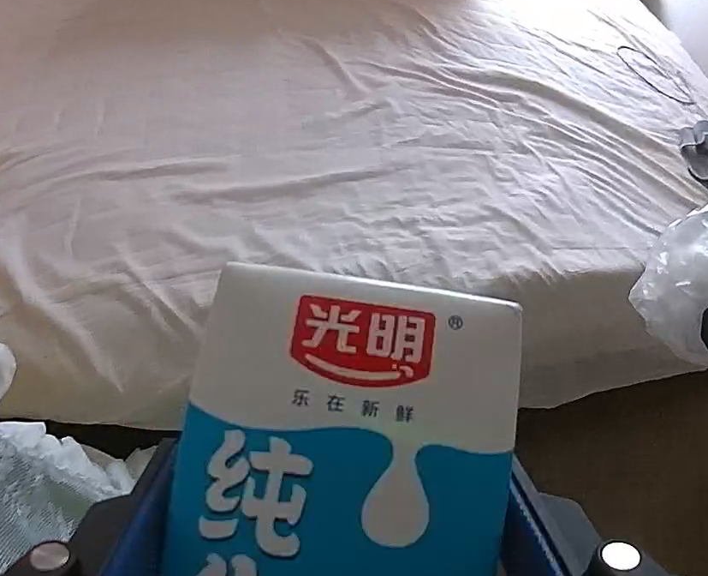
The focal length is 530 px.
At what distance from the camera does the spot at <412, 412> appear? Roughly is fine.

Roughly 10 cm.

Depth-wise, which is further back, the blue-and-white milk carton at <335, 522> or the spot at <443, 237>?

My answer is the spot at <443, 237>.

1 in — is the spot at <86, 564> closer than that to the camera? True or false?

False.

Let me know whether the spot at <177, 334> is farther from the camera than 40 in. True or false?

False.

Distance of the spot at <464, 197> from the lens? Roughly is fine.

The camera is 69 cm from the spot at <464, 197>.

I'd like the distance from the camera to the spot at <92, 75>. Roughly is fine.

The spot at <92, 75> sits about 70 cm away.

